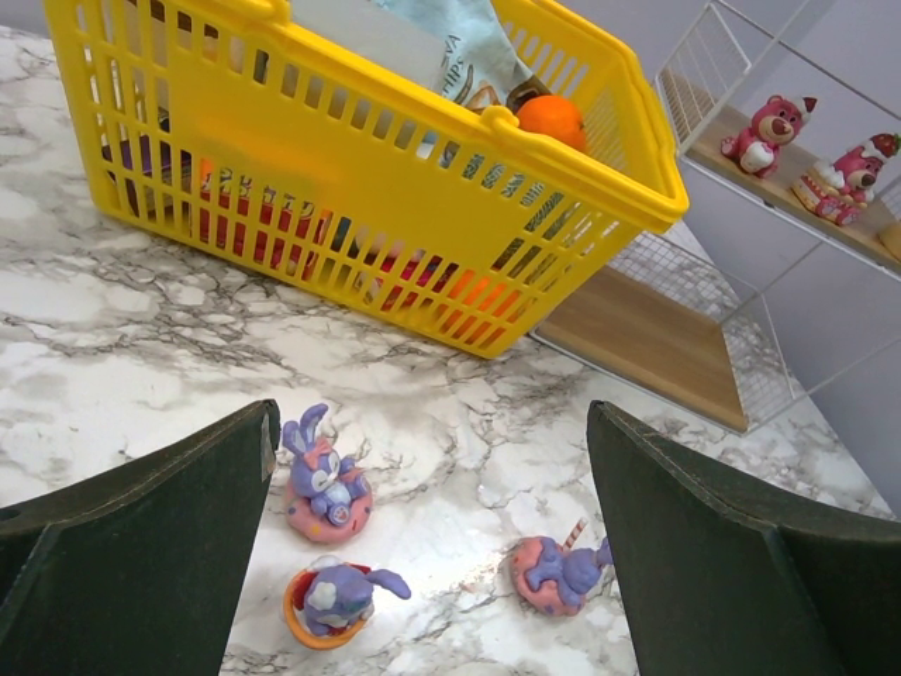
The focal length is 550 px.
To be in line with the yellow basket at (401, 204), the fingertips should slide 3.2cm left.
For the fingers to line up with the pink-and-purple toy at (330, 493), the hand should shift 7.7cm left.
Right now, the pink toy at (777, 123) is 43.4cm from the gripper tips.
The forward distance from the fingertips along the gripper's pointing direction to the yellow basket is 25.7cm.
The fingertips would come level with the pink-and-purple toy at (330, 493) after a forward move of 8.0cm.
